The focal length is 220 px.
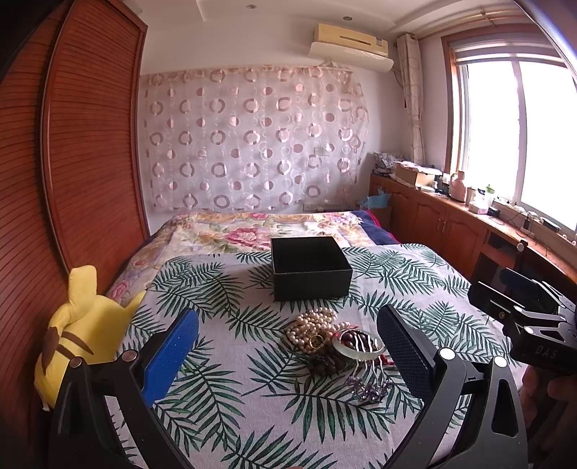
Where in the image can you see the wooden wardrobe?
(71,162)

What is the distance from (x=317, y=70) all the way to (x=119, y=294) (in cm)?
235.5

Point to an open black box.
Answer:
(311, 267)

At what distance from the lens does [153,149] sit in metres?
1.748

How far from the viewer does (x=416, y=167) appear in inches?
62.47

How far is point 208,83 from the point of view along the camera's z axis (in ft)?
5.180

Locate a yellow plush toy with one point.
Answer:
[79, 336]

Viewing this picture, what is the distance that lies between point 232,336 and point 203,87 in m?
2.198

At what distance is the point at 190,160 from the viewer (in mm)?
1891

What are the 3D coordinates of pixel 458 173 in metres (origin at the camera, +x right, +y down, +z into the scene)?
(1.329, -0.561, 1.277)

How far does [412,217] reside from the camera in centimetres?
166.3

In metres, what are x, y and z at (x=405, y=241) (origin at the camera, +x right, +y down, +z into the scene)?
(1.039, -0.032, 1.768)

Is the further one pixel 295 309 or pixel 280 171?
pixel 280 171

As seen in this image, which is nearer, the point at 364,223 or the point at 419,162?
the point at 364,223

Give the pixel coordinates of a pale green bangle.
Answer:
(356, 345)

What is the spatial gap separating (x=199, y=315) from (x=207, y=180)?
6.425ft

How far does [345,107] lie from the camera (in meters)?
1.869

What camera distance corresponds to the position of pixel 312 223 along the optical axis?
1.450m

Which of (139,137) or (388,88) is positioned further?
(388,88)

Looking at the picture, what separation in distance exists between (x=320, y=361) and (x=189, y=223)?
1286 mm

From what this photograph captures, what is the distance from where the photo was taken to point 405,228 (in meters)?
1.760

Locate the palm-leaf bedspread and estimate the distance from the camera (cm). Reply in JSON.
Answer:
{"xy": [231, 360], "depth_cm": 25.0}

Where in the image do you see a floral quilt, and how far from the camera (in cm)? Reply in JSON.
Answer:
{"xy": [251, 231], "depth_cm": 133.8}
